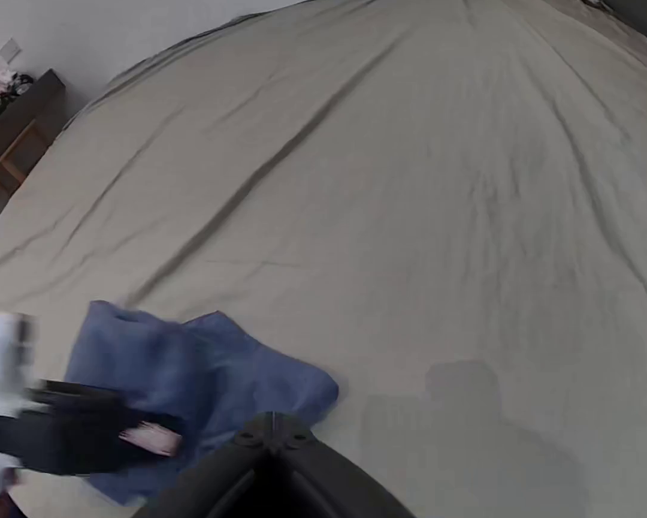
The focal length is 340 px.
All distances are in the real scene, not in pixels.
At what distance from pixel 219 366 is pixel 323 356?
8.4cm

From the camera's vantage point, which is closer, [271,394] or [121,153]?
[271,394]

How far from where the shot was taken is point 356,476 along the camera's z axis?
7.1cm

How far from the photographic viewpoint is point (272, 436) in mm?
88

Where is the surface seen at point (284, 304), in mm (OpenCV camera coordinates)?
(-35, 42, 309)

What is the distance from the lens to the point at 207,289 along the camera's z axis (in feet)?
1.125

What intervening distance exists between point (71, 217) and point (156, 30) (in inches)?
41.29

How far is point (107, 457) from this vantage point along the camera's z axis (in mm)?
155

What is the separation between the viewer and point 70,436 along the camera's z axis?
5.34 inches

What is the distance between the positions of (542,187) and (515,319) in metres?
0.158

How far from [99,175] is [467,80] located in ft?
2.362

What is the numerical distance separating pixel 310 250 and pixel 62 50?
1.744 metres

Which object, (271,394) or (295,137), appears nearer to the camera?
(271,394)

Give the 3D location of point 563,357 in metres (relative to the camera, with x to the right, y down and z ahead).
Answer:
(0.189, 0.072, 0.219)

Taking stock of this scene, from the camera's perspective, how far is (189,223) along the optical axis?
1.363 ft

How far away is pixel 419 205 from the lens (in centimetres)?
33.9

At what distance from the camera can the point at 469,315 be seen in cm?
26.0

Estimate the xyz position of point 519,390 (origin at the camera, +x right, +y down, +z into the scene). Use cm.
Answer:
(14.7, 9.3, 21.6)

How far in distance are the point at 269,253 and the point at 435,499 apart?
0.271m

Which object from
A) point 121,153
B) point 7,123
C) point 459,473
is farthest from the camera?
point 7,123

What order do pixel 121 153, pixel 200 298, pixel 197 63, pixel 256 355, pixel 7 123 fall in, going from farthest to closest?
pixel 7 123
pixel 197 63
pixel 121 153
pixel 200 298
pixel 256 355

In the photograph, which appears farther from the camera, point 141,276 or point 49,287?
point 49,287

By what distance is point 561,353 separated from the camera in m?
0.221
